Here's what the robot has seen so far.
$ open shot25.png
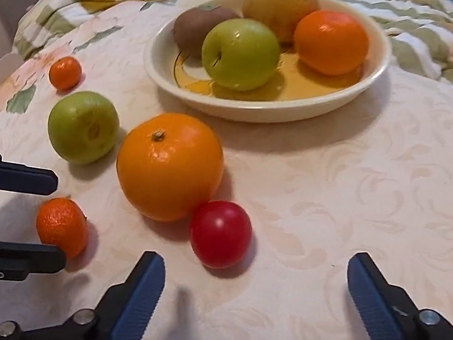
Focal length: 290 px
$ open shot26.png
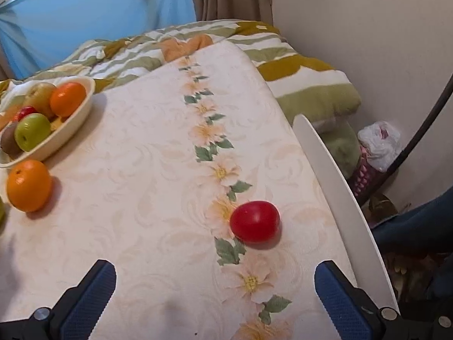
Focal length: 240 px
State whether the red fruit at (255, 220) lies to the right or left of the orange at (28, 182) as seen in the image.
right

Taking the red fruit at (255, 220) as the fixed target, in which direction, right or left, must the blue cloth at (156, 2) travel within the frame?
right

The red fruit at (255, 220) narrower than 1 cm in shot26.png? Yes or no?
no

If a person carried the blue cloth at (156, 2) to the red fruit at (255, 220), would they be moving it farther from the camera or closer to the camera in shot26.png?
closer

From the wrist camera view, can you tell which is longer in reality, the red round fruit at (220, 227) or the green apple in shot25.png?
green apple

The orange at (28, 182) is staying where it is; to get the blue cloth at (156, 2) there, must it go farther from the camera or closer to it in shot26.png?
closer

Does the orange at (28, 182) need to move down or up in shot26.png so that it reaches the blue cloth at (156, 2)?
up

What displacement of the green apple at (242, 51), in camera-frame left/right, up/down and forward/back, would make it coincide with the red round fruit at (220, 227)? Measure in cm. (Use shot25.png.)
left: 0.8 / down: 10.3 / back: 4.2

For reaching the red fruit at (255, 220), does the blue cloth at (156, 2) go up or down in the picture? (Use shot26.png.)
down

